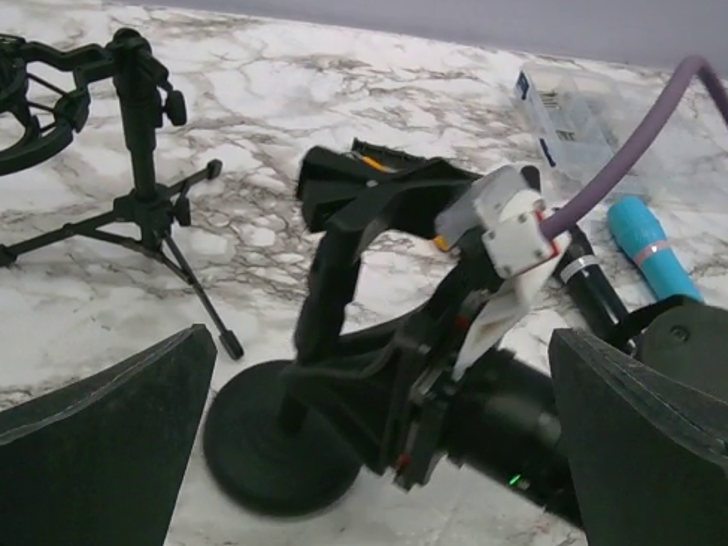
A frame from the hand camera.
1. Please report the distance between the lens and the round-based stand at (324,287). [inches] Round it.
10
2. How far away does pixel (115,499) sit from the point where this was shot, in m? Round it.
0.10
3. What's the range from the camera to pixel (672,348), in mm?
187
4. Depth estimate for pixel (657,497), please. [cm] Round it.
8
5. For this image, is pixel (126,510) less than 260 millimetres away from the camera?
Yes
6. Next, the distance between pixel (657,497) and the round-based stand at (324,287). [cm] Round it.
19
